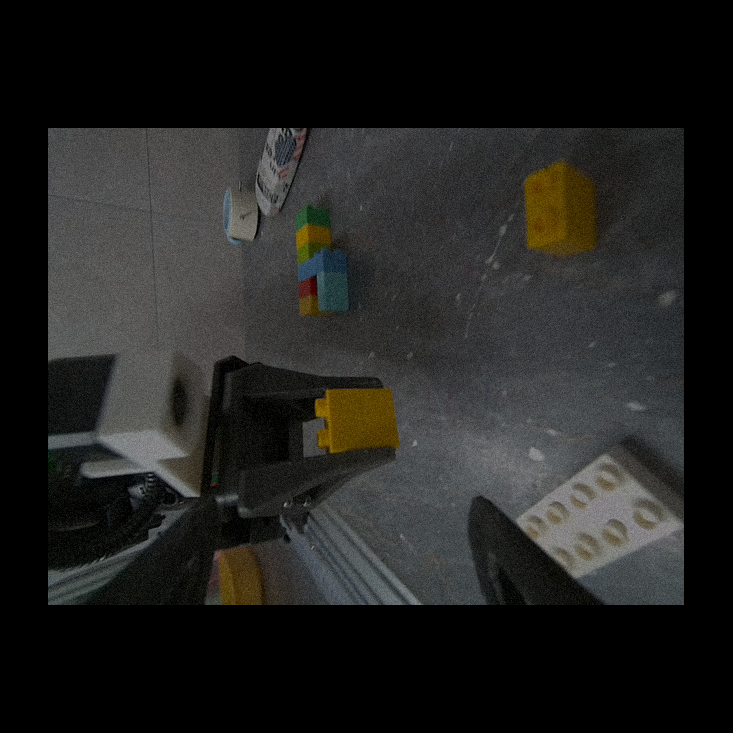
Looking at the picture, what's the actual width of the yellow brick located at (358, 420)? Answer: About 41 mm.
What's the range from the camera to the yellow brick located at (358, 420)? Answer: About 162 mm.
